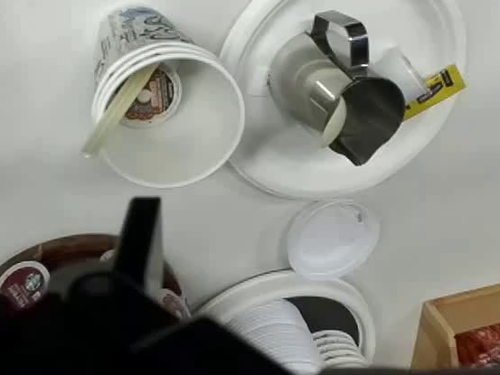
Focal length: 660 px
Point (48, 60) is 0 inches above the countertop.
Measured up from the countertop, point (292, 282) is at 1 inch.
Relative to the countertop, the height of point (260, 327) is 2 inches.
